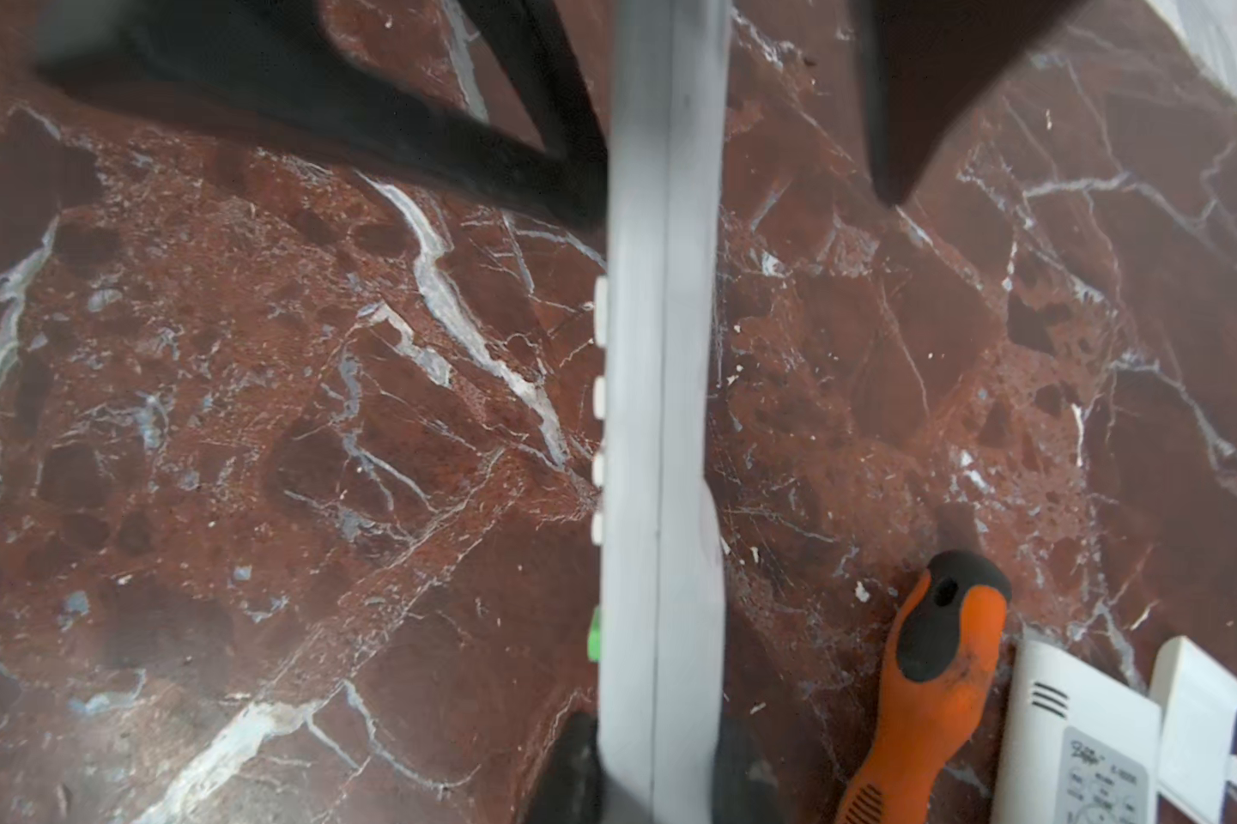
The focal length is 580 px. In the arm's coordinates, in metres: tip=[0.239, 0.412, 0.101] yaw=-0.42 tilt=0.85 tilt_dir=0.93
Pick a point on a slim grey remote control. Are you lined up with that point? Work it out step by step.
Slim grey remote control: pixel (661, 423)
Going straight down, the gripper lands at: (640, 739)
Gap right in the image ≈ -0.006 m (measured in the arm's xy plane; from this camera angle, the point appears right of the landing spot)
Gap up in the image ≈ 0.037 m
Image right, in the arm's axes = (cos(yaw), sin(yaw)) = (cos(-0.42), sin(-0.42)) = (0.913, -0.408)
Image up, in the arm's axes = (-sin(yaw), cos(yaw)) = (0.408, 0.913)
Move = gap right · image right + gap up · image up = -0.006 · (0.913, -0.408) + 0.037 · (0.408, 0.913) = (0.010, 0.036) m
Target = tip + move = (0.239, 0.412) + (0.010, 0.036) = (0.249, 0.448) m
Length of the move = √(0.010² + 0.036²) = 0.037 m
Lined up (within 0.02 m)? 0.037 ≥ 0.02, so no
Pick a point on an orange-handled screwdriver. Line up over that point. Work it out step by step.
Orange-handled screwdriver: pixel (924, 726)
Going straight down, the gripper lands at: (640, 739)
Gap right in the image ≈ 0.106 m
Gap up in the image ≈ -0.011 m (measured in the arm's xy plane; from this camera angle, the point appears above the landing spot)
Image right, in the arm's axes = (cos(yaw), sin(yaw)) = (cos(-0.42), sin(-0.42)) = (0.913, -0.408)
Image up, in the arm's axes = (-sin(yaw), cos(yaw)) = (0.408, 0.913)
Move = gap right · image right + gap up · image up = 0.106 · (0.913, -0.408) + (-0.011) · (0.408, 0.913) = (0.092, -0.053) m
Target = tip + move = (0.239, 0.412) + (0.092, -0.053) = (0.331, 0.359) m
Length of the move = √(0.092² + (-0.053)²) = 0.106 m
Lined up to begin with (within 0.02 m)? 0.106 ≥ 0.02, so no
